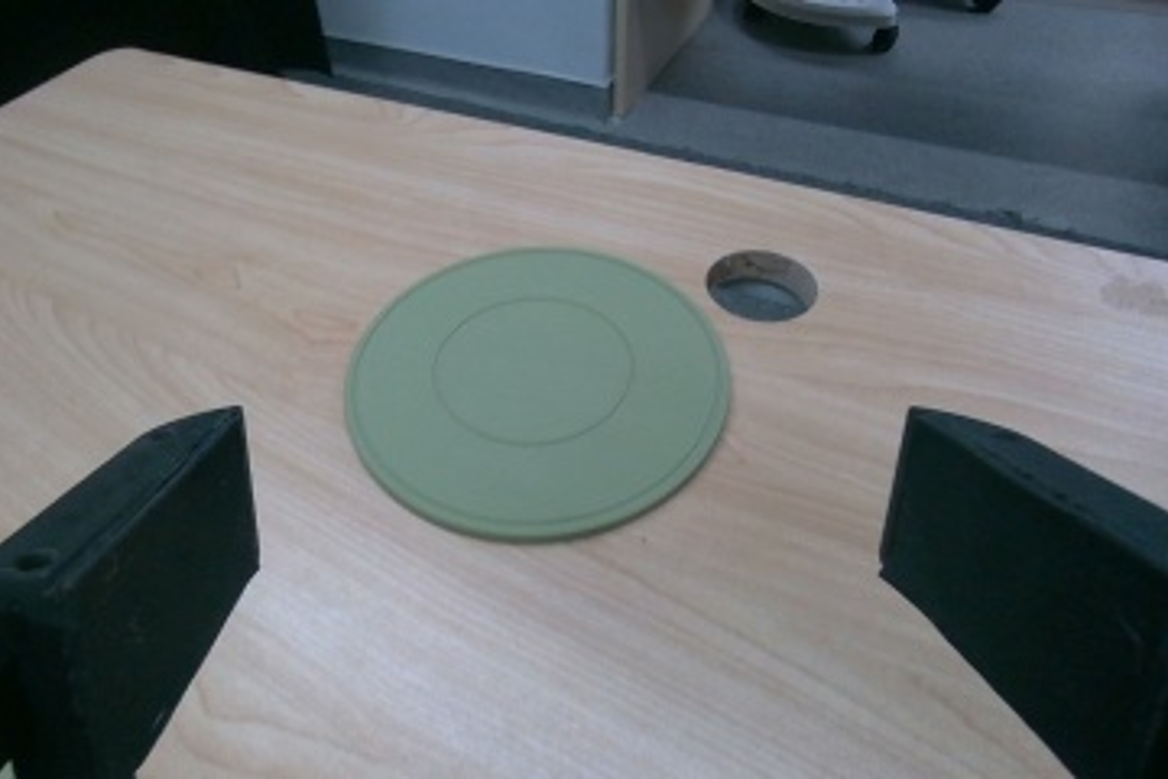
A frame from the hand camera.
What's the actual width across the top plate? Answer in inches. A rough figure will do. 6 inches.
